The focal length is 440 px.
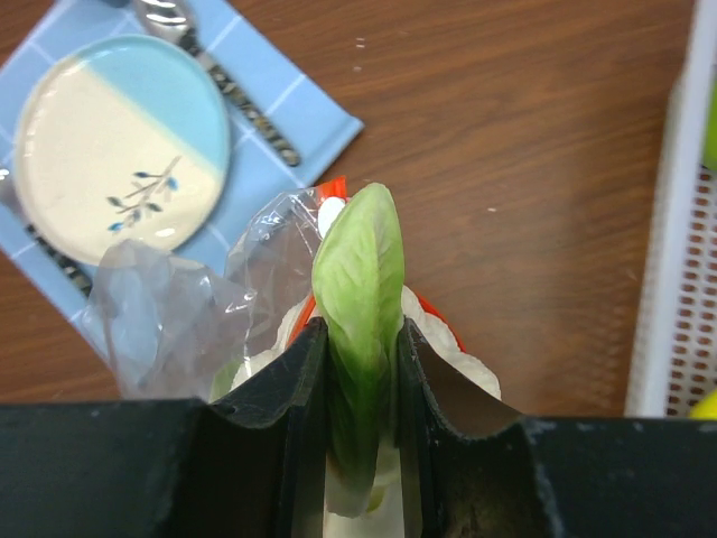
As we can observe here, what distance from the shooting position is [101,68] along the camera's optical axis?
0.40m

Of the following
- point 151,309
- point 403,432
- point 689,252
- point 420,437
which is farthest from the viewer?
point 151,309

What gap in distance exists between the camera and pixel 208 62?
0.38 metres

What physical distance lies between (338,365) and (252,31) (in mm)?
370

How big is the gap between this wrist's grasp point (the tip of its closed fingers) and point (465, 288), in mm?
225

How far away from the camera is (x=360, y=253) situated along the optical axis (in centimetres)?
12.5

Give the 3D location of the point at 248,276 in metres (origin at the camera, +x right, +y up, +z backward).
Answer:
(-0.099, 0.000, -0.368)

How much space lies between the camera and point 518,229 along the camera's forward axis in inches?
13.98

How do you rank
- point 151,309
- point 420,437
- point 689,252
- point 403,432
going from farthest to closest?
point 151,309
point 689,252
point 403,432
point 420,437

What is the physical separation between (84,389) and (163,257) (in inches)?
5.82

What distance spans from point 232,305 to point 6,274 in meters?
0.24

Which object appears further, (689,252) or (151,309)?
(151,309)

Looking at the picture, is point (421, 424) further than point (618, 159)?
No

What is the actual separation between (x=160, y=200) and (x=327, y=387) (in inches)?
12.95

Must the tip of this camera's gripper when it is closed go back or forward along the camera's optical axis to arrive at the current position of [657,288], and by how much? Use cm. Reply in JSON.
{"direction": "forward", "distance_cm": 9.6}

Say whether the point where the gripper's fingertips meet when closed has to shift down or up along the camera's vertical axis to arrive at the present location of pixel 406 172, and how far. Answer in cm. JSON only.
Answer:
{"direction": "up", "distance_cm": 10.4}

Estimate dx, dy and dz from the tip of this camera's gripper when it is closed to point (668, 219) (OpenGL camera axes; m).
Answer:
(0.171, 0.050, -0.097)

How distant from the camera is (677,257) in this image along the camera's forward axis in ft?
0.80

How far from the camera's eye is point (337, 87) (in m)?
0.38

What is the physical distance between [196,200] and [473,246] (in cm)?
23.9

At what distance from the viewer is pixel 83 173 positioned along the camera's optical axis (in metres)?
0.39

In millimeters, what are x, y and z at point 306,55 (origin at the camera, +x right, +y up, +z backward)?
(-53, 192, -382)

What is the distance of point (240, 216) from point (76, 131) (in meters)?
0.17

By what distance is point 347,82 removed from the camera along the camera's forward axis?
37.7cm

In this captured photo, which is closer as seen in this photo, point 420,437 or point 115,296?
point 420,437

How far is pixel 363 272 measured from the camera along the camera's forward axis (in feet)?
0.40

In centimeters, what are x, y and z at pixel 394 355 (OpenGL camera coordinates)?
(0.8, -2.3, -12.7)
